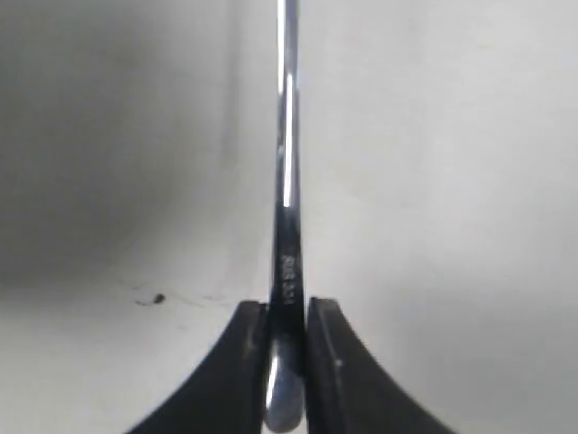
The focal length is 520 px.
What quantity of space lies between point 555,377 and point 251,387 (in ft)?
0.583

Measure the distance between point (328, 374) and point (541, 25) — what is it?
0.445 ft

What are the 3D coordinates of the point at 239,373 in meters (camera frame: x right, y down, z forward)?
(-0.008, 0.025, 0.085)

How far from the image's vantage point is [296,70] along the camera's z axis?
150 mm

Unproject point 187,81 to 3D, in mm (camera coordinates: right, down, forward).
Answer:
(-28, -38, 145)

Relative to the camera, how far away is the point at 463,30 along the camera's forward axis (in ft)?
0.517

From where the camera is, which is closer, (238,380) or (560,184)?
(238,380)

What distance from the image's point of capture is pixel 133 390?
174 mm

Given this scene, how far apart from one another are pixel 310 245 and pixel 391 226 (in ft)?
0.094

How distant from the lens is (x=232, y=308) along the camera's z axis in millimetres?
172

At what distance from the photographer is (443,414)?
0.207 m

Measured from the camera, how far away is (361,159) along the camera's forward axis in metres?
0.164

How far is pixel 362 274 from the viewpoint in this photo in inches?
7.03

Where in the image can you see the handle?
(287,178)

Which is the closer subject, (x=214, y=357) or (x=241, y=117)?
(x=214, y=357)

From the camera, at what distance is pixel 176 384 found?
0.177 meters

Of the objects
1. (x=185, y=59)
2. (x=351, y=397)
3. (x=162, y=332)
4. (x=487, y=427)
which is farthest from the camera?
(x=487, y=427)

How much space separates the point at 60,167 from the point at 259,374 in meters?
0.087
